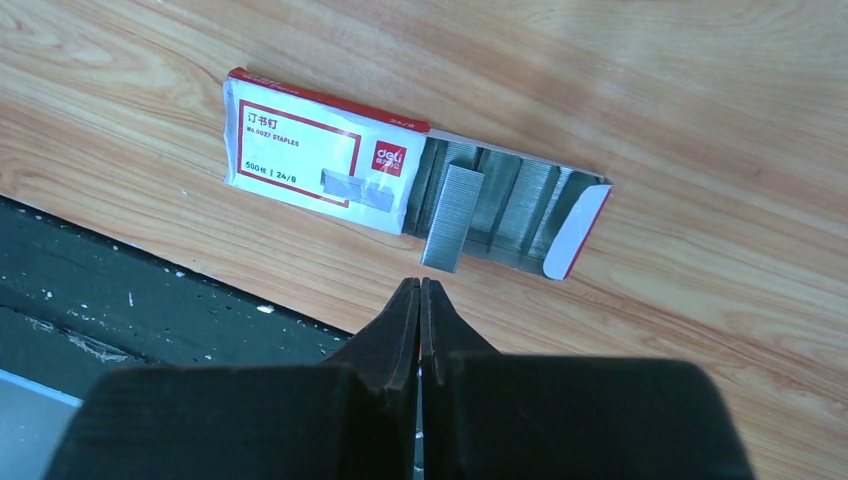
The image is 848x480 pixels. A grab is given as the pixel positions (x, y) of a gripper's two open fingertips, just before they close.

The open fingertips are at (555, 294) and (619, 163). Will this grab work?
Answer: No

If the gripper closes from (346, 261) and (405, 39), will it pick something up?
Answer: Yes

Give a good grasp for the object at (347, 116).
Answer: [[389, 248], [429, 88]]

